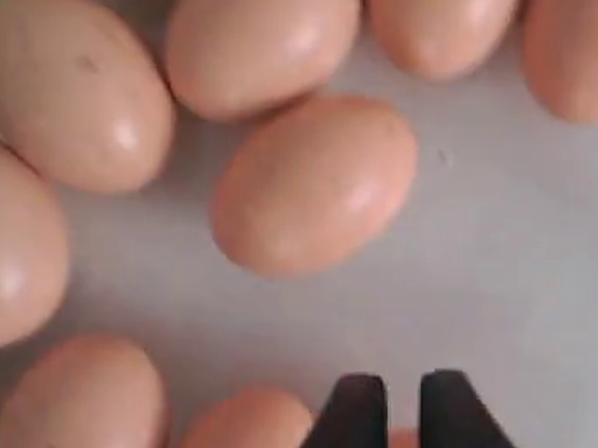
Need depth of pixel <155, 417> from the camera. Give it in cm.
22.3 cm
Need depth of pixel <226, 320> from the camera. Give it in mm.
256 mm
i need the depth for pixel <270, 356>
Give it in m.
0.256 m
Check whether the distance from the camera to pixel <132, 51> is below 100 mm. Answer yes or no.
no
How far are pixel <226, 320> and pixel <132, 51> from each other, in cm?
8.3 cm
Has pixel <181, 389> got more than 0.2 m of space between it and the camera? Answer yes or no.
yes
